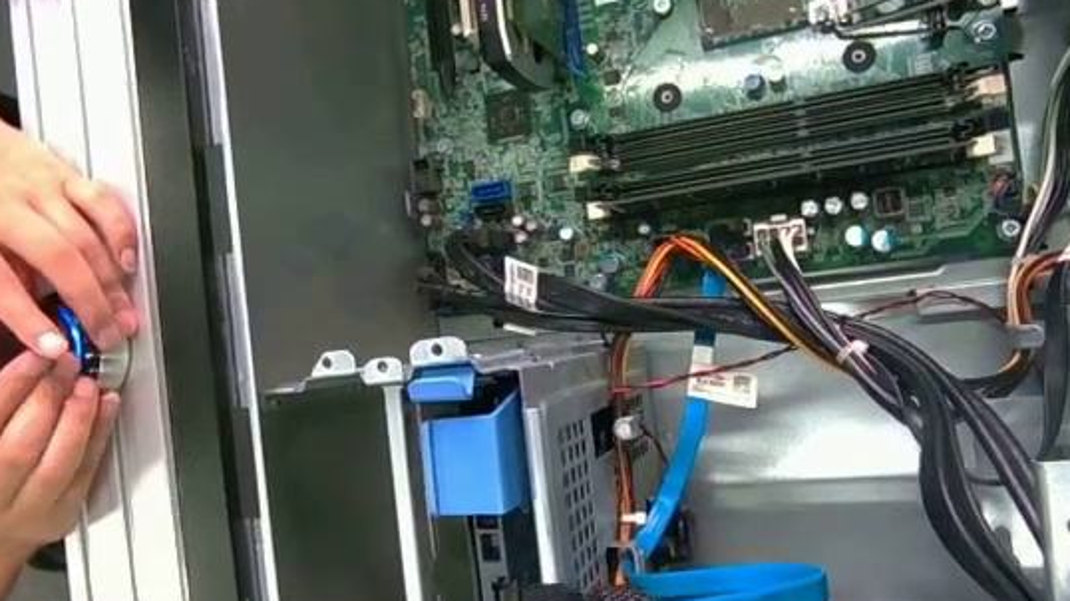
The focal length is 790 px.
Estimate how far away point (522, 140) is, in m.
0.355
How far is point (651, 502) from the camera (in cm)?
29.5
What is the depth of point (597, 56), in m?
0.337
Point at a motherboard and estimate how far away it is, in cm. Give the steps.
Pixel: (730, 38)
Opposite edges: (411, 63), (1016, 54)
Span in pixels = sqrt((1016 - 411)^2 + (63 - 54)^2) = 605 px
True span ≈ 25.2 cm
Distance from the camera = focal length * true span / span in pixels = 790 * 25.2 / 605 = 32.9 cm
